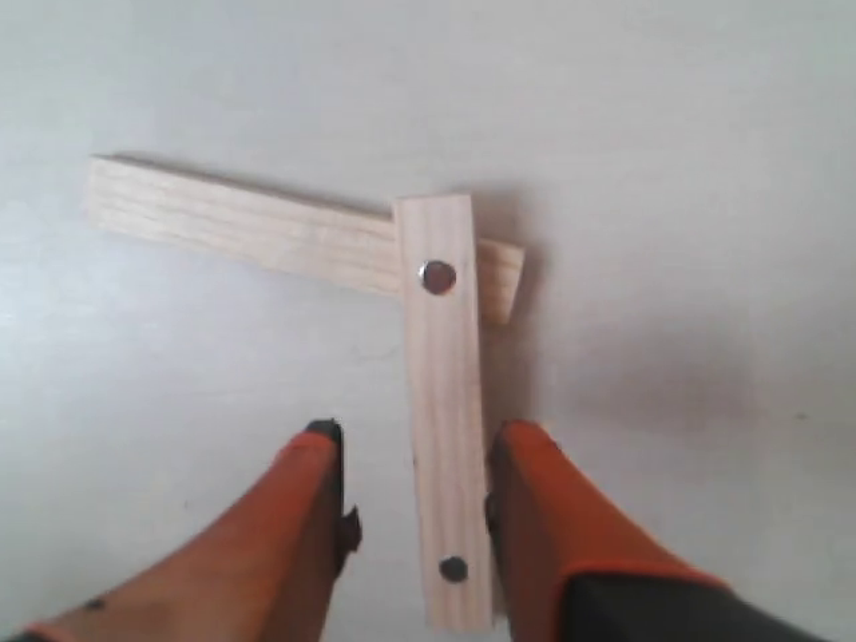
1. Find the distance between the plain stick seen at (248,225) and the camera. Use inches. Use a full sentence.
The depth of the plain stick seen at (248,225) is 6.2 in.
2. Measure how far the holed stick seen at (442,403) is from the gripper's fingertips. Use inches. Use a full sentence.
The distance separating the holed stick seen at (442,403) from the fingertips is 1.1 in.
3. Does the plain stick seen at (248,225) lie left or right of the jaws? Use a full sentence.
Relative to my fingers, the plain stick seen at (248,225) is on my left.
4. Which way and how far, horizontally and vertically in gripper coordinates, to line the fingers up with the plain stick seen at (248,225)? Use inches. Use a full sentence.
To line the gripper up with the plain stick seen at (248,225) in its own frame, it should move 1.6 in left and 1.2 in up.
